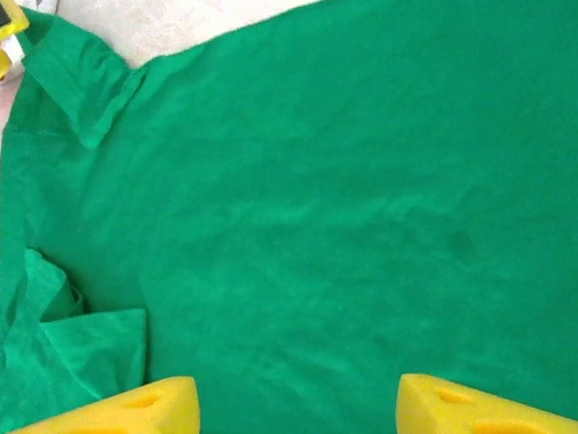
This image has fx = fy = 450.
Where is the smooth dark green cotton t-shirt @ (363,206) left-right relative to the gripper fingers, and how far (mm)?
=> Right by 33 millimetres
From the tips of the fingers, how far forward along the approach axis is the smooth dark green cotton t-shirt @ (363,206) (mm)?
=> Roughly 127 millimetres
